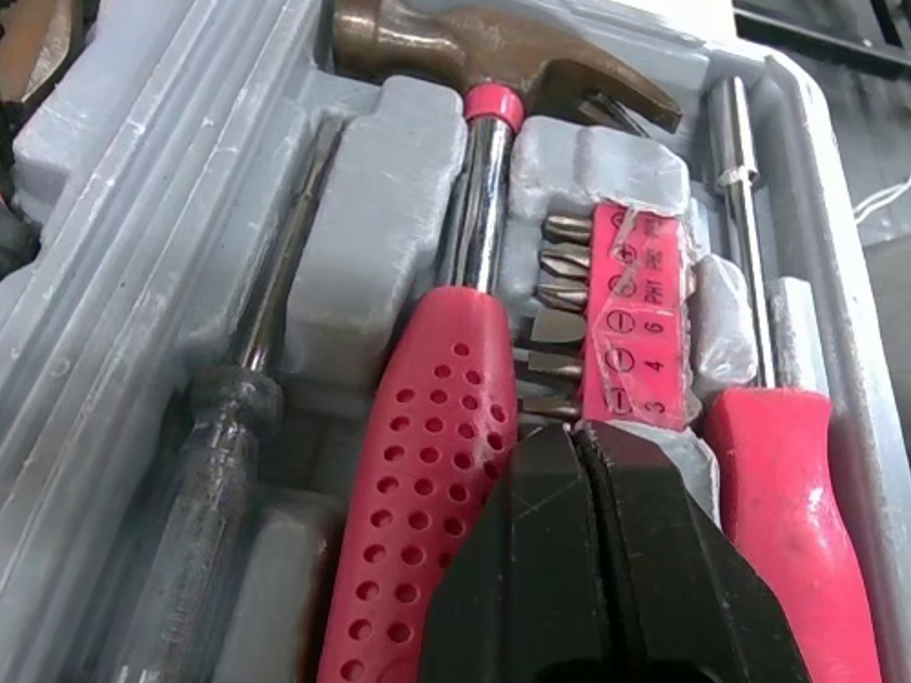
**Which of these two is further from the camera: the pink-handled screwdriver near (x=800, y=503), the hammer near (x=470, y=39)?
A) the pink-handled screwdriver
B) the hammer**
B

